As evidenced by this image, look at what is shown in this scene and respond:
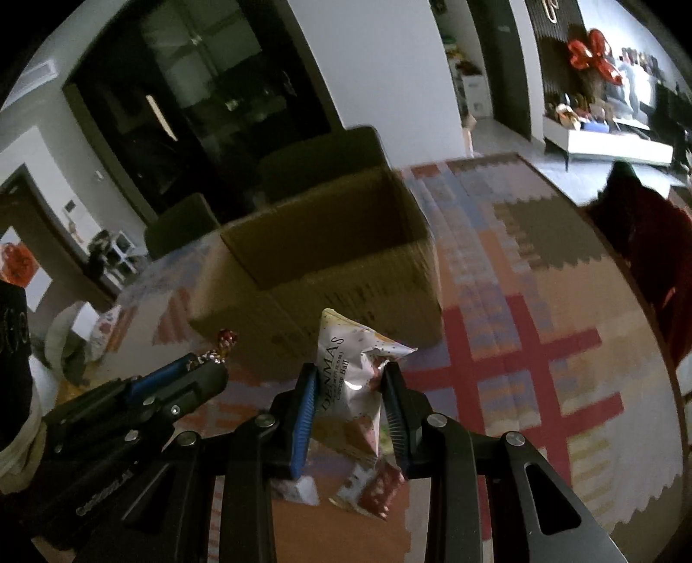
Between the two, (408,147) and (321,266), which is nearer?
(321,266)

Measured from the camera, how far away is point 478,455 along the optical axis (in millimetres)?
64

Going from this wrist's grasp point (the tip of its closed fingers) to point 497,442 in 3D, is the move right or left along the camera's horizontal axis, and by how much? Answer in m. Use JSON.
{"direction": "right", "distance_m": 0.047}

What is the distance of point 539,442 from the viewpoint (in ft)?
0.598

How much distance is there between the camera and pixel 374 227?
33.0cm

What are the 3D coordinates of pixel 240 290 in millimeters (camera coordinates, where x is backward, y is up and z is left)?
(-332, 11, 145)

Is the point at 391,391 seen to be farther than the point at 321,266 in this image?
No

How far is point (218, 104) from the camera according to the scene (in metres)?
1.059

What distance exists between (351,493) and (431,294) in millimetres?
204

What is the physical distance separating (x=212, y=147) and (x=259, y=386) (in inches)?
61.31

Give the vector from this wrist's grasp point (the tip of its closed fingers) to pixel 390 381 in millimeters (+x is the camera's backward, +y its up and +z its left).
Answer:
(27, 3, -15)

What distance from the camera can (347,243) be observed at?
1.132 feet

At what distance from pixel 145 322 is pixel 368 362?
2.381ft

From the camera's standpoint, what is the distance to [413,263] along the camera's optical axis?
18.9 cm

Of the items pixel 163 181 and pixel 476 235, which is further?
pixel 163 181

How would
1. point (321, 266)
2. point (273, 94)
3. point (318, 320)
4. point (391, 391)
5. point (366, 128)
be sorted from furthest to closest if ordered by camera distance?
point (273, 94)
point (366, 128)
point (321, 266)
point (318, 320)
point (391, 391)

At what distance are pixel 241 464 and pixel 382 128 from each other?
1422 mm

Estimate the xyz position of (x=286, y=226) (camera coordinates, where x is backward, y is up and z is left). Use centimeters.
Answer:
(-31.6, 8.9, 7.8)

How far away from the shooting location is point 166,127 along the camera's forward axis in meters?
1.118

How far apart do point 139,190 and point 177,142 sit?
0.519m

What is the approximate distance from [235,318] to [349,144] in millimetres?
581

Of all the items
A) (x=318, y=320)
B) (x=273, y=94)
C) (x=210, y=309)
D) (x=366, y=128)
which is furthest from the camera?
(x=273, y=94)

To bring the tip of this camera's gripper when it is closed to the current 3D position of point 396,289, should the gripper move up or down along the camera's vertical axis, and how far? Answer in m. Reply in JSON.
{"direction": "up", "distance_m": 0.043}

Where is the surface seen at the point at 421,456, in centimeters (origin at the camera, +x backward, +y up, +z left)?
(-6.7, -4.6, -2.1)

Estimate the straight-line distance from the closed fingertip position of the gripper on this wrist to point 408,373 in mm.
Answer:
171

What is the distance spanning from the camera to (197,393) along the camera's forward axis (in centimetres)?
10.9

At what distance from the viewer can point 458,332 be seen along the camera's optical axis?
0.291m
